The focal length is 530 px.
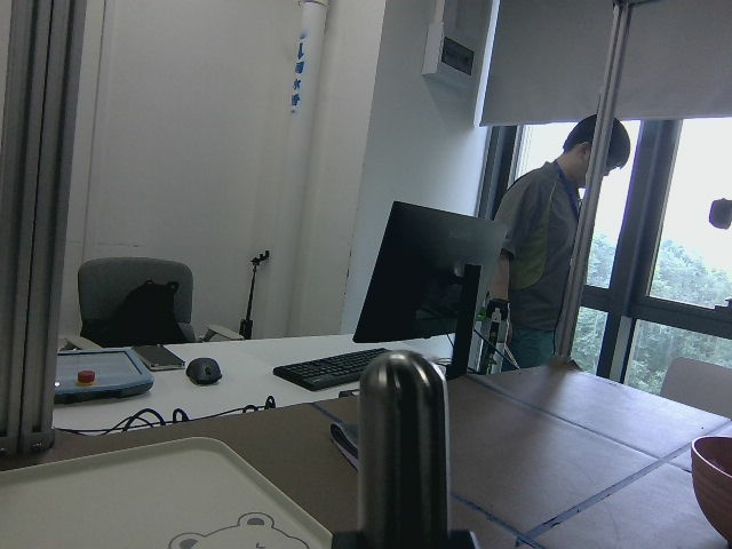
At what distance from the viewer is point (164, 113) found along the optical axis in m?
2.369

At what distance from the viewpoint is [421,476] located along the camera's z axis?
113 millimetres

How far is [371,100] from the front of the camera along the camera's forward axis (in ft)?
7.745

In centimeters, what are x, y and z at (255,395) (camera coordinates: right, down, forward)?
(-23.4, 24.8, 112.2)

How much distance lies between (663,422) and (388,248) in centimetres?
63.2

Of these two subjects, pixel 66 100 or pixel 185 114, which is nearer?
pixel 66 100

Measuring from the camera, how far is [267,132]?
2729 mm

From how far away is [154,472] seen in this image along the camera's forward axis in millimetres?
575

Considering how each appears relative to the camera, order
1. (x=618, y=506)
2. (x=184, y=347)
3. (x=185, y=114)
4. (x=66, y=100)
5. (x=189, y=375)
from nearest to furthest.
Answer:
(x=66, y=100) → (x=618, y=506) → (x=189, y=375) → (x=184, y=347) → (x=185, y=114)

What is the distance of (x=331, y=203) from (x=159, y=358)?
1420 millimetres

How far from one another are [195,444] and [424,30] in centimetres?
237.4

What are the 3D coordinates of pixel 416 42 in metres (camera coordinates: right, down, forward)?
(0.236, -1.103, 2.498)

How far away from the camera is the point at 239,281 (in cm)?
276.0

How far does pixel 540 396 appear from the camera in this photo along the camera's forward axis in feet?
3.539

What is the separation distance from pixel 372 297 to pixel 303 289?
1583 millimetres

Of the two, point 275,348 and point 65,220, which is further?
point 275,348

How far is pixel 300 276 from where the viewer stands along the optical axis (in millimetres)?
2662

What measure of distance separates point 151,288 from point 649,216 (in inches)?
86.80

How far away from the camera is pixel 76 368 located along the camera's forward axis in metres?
1.046

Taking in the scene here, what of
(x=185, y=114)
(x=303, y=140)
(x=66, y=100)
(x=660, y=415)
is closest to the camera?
(x=66, y=100)

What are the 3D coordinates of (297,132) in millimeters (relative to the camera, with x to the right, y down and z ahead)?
(-335, -710, 2596)

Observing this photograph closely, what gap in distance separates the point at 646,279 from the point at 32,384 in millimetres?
2566

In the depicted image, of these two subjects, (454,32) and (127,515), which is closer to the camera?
(127,515)
